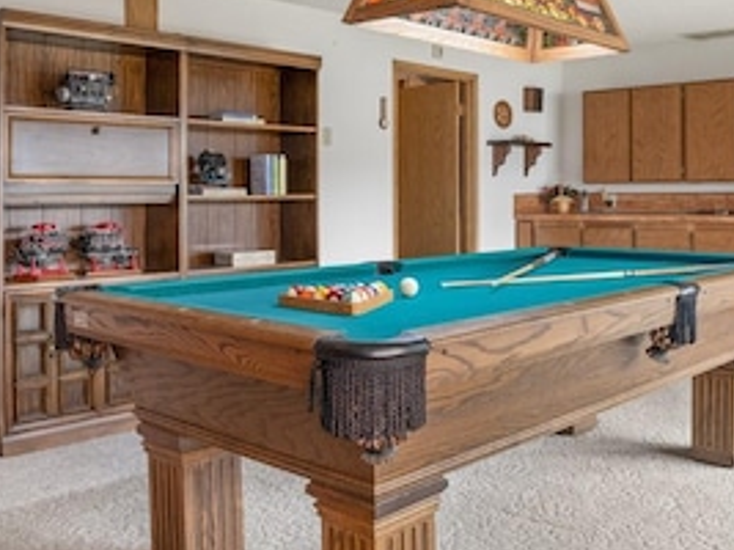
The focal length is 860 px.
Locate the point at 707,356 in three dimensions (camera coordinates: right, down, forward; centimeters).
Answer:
(127, 30, 306)

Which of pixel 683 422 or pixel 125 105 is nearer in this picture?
pixel 683 422

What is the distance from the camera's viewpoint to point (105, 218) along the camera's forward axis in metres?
4.69

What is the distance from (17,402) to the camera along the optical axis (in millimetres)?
4168

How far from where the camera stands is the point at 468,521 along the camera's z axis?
2951 mm

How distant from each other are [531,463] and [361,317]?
1545mm

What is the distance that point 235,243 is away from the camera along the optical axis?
5183 millimetres

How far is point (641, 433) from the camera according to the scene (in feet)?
12.5

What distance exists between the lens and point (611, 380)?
8.47 ft

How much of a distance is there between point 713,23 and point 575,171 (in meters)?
1.91

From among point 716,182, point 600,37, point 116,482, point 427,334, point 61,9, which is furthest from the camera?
point 716,182

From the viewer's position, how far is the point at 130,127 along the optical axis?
462cm

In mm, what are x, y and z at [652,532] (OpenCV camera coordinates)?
(942, 842, 2750)

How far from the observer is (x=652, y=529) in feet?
9.09

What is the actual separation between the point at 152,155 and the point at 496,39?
87.7 inches

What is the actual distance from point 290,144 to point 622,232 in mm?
2609

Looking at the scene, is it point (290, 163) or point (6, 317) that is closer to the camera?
point (6, 317)

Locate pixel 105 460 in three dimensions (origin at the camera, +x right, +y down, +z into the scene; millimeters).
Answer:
(-1074, 777, 3942)

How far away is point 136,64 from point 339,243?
5.59 feet

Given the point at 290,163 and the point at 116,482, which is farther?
the point at 290,163

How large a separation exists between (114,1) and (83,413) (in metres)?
2.09

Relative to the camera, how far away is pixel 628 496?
3074 millimetres

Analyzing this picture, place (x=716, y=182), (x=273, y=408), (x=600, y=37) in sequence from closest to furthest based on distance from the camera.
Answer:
(x=273, y=408) → (x=600, y=37) → (x=716, y=182)
